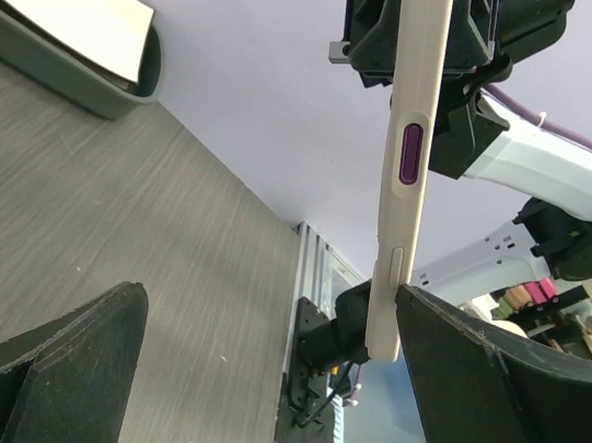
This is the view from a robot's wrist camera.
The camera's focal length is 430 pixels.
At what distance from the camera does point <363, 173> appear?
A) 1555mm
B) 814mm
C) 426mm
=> B
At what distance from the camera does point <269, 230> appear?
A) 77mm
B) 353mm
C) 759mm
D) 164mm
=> C
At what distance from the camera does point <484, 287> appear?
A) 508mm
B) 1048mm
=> A
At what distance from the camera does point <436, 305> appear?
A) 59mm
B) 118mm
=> B
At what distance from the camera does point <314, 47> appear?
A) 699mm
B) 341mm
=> A
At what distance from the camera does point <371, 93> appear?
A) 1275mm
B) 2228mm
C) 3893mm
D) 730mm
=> D
